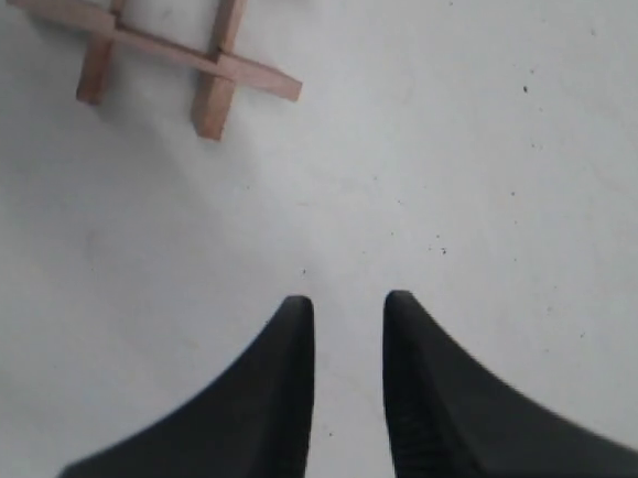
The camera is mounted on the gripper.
Between the puzzle at (152, 39) and pixel (536, 302), the lens is nearest to the puzzle at (152, 39).
Between pixel (552, 360) and pixel (411, 338), the lens is nearest to pixel (411, 338).
Between pixel (97, 260) and pixel (586, 242), the lens is nearest to pixel (97, 260).
Measured in 3D, the distance from pixel (552, 360) to the puzzle at (152, 39) is 0.245 meters.
Seen from the camera, pixel (265, 212) lies at a depth of 0.197 meters.
The z-distance from the camera to pixel (64, 448) is 0.207 meters.
